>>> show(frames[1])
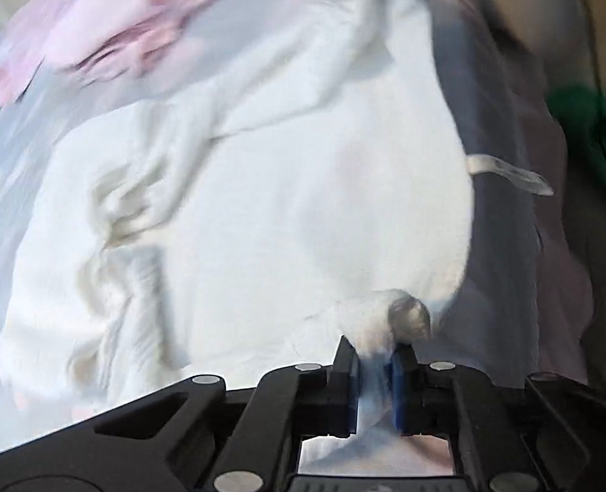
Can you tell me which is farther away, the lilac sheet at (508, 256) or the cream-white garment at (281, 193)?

cream-white garment

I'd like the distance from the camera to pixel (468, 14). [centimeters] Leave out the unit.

24.9

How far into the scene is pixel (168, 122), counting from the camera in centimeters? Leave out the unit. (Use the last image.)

34.1

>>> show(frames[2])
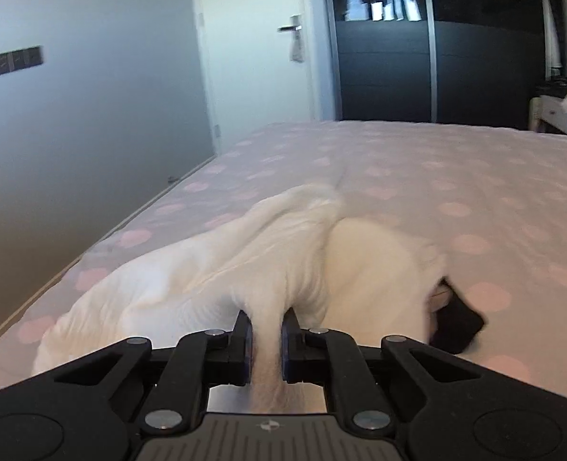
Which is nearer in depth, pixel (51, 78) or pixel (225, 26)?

pixel (51, 78)

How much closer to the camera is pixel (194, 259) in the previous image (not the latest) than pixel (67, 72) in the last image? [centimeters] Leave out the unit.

104.5

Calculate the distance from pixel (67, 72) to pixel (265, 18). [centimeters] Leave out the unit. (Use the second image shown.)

148.4

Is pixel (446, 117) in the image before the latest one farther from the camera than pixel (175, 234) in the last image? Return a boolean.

false

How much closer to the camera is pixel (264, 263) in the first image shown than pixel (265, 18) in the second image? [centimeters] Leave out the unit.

198.9

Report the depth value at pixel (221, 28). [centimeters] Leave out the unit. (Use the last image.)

233.2

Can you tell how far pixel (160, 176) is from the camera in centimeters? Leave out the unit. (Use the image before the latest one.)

33.6

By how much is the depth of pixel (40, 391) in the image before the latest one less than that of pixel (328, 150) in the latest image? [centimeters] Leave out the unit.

78.2

